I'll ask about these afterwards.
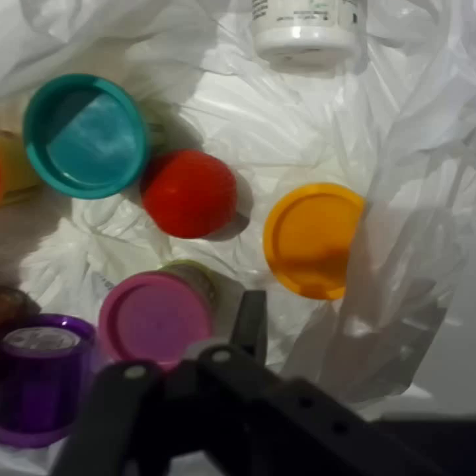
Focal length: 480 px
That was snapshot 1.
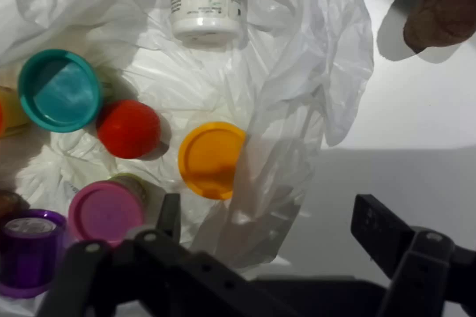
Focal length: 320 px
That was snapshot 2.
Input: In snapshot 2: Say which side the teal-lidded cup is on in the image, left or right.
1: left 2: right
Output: 1
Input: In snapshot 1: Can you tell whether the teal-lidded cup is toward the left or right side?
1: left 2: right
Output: 1
